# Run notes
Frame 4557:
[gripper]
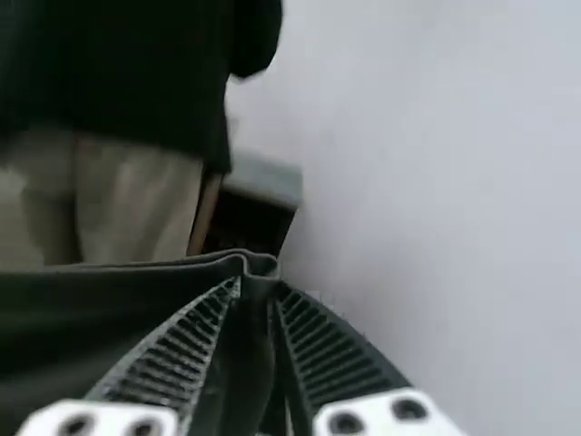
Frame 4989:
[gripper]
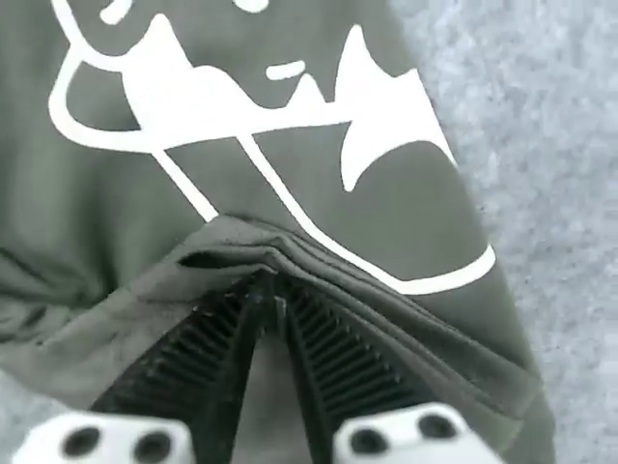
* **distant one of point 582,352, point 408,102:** Point 582,352.
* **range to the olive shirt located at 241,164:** 0.11 meters.
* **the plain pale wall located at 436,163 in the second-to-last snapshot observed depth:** 0.91 meters.
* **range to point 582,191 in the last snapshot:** 0.12 meters.
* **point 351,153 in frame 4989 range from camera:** 0.11 meters.
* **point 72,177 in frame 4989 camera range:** 0.10 meters.
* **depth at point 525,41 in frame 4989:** 0.11 meters.
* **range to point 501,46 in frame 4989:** 0.11 meters.
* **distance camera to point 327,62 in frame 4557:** 1.20 meters.
